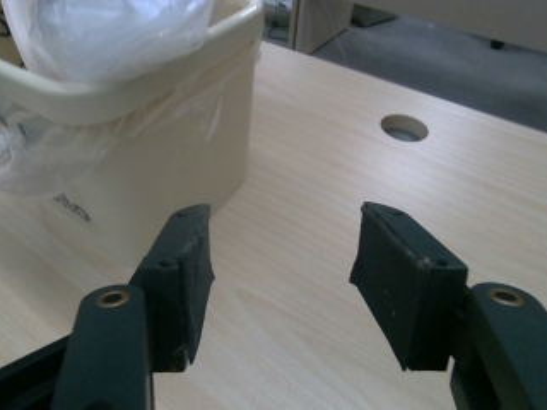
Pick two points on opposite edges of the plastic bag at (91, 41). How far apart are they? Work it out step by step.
Actual size ≈ 9.0 cm
Endpoints: (16, 41), (202, 41)
Size in pixels = 202 − 16 = 186 px
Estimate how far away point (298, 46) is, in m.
1.795
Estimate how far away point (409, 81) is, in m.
1.768
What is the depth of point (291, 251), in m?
0.282
